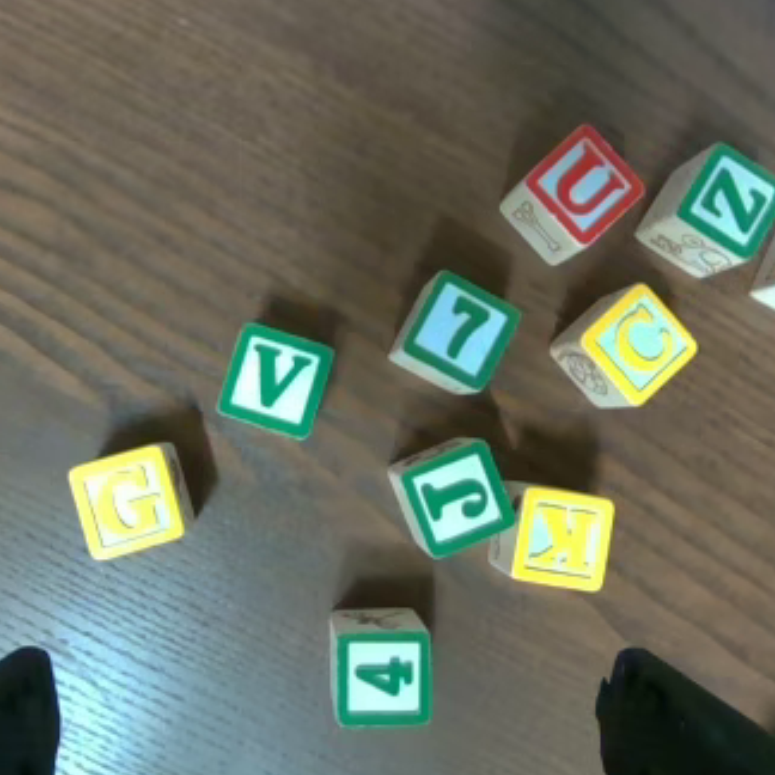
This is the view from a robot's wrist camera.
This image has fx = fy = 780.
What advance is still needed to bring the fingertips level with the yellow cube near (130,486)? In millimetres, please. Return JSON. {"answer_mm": 137}
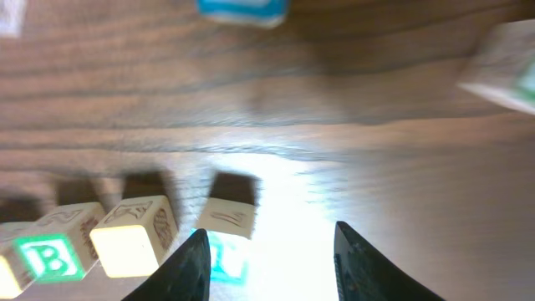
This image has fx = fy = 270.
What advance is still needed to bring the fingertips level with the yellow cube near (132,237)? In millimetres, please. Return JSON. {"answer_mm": 32}
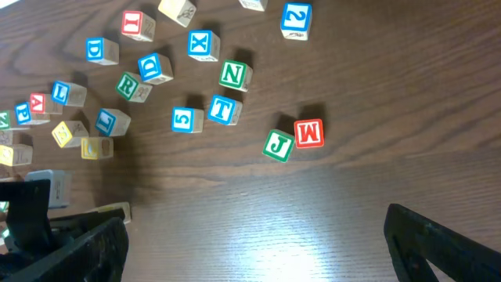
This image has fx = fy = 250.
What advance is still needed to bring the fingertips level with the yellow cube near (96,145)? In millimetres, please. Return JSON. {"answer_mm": 250}
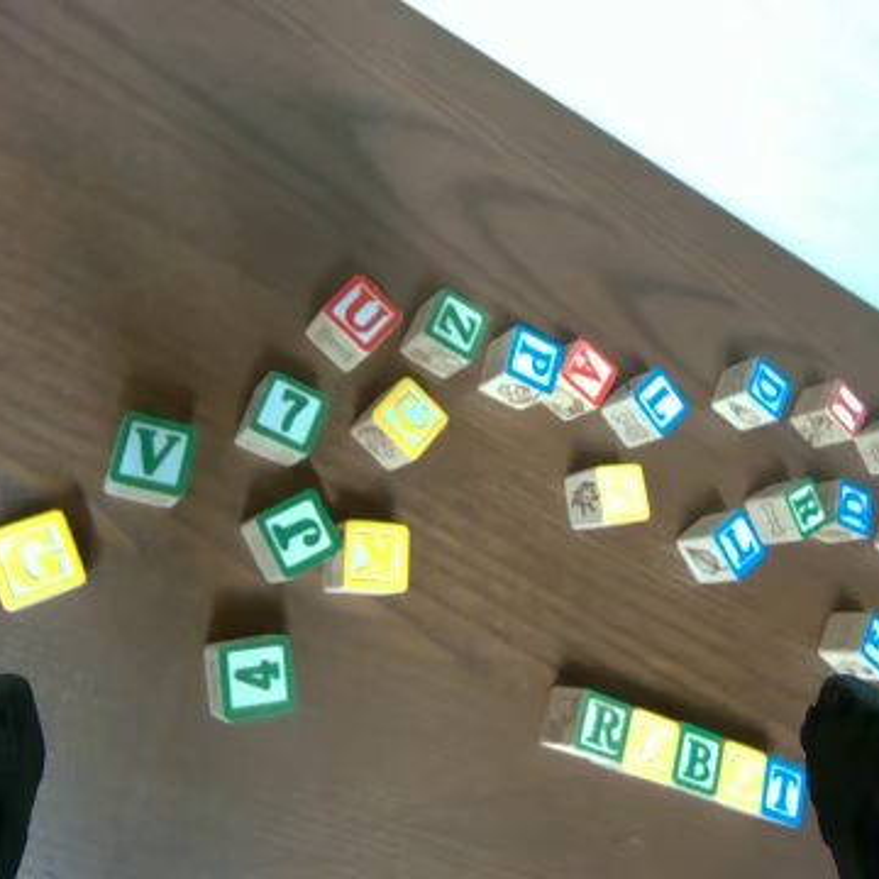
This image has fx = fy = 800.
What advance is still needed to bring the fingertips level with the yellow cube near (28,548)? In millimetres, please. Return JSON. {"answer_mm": 178}
